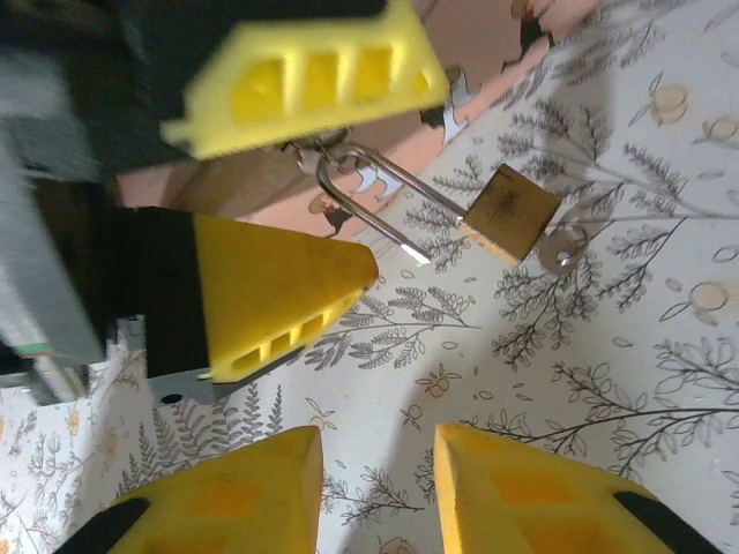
**So how far away from us is the silvery key at (561, 246) in this picture (centimetres)?**
16.4 centimetres.

**I need to know which of the small brass padlock at (514, 211) and point (161, 379) is farther from the camera.**
The small brass padlock at (514, 211).

**Give me the range from the camera to point (497, 242). (Unit: centimetres)**
14.6 centimetres.

**What's the distance to point (44, 105) from the camera position (centimetres)?**
5.0 centimetres.

**Point (589, 95) or point (162, 226), farther from camera?**
Point (589, 95).

**Distance, the silvery key at (561, 246) to the small brass padlock at (514, 211) (centimetres)?**
3.1 centimetres.

